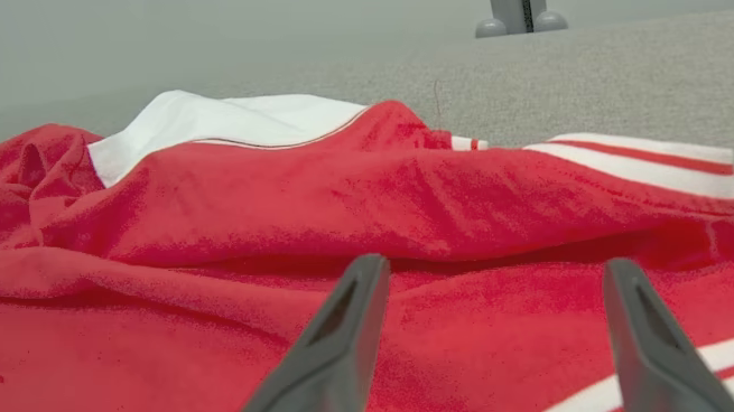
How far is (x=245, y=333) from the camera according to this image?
20.6cm

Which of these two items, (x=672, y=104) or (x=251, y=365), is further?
(x=672, y=104)

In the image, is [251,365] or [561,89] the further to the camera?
[561,89]

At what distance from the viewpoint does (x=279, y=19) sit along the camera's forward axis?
732mm

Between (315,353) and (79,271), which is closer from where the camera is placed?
(315,353)

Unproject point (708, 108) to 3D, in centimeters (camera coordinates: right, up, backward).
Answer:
(15.7, 4.8, -23.0)

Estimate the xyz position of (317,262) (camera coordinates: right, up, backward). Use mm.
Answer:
(-17, -21, -211)

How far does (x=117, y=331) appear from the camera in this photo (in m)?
0.234

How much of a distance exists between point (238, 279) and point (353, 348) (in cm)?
14.8

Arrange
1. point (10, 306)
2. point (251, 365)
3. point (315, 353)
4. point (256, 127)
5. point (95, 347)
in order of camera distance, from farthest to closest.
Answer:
point (256, 127)
point (10, 306)
point (95, 347)
point (251, 365)
point (315, 353)

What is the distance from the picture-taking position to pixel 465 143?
0.252 metres

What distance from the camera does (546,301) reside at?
169 millimetres

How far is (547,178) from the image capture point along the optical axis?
164 millimetres

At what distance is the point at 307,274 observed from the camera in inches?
8.42

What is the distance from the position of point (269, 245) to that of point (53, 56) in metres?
0.826

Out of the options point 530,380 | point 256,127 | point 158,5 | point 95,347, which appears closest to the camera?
point 530,380

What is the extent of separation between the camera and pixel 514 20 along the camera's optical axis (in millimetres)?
633

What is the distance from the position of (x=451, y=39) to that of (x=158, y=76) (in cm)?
42.6

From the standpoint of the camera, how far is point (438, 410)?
16.2 centimetres

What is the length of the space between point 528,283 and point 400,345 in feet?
0.150

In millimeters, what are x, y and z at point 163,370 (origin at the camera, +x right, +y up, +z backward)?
(-71, -59, -212)

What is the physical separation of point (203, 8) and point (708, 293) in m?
0.726

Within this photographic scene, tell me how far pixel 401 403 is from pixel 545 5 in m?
0.560
